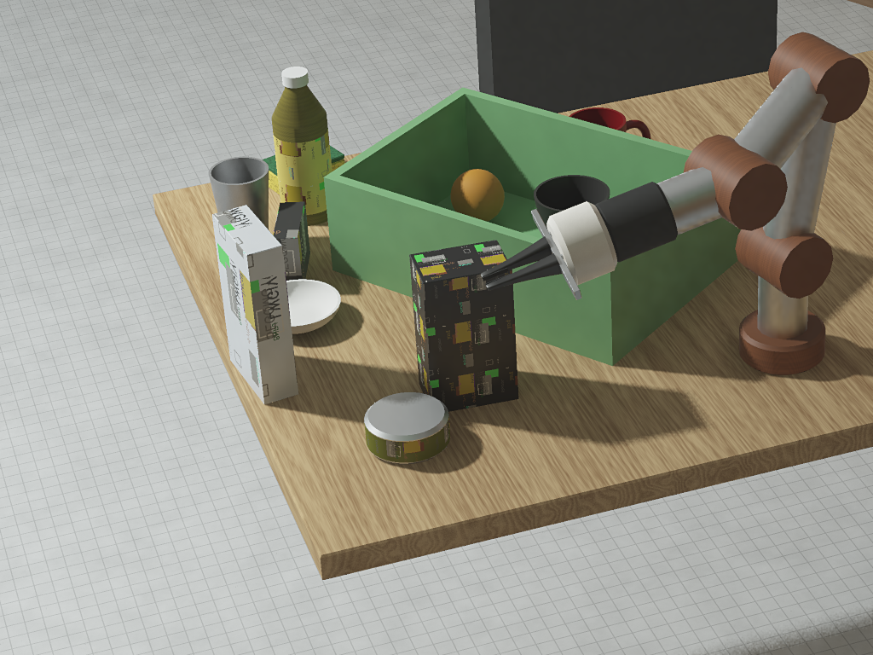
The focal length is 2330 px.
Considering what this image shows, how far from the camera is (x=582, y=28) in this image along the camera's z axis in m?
4.04

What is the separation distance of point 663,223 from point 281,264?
41.0 cm

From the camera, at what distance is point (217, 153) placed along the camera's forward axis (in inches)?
180.92

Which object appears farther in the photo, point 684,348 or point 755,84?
point 755,84

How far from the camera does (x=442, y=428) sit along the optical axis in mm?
2309

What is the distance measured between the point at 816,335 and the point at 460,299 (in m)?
0.38

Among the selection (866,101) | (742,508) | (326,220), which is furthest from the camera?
(742,508)

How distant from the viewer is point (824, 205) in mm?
2706

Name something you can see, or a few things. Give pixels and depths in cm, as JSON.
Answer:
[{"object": "bottle", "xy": [302, 145], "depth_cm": 268.0}]

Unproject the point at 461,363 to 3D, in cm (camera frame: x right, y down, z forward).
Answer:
(2.6, 3.7, 236.0)

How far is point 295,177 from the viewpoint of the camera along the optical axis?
8.871 ft

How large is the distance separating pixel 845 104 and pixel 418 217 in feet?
1.62

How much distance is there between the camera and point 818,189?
2326mm

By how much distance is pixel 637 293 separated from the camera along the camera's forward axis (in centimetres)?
244.1

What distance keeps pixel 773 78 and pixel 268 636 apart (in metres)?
1.35

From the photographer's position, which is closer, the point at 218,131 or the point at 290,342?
the point at 290,342

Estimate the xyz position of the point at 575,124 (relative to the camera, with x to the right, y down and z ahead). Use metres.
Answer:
(0.159, -0.231, 2.654)

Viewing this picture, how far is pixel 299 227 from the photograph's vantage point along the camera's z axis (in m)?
2.60
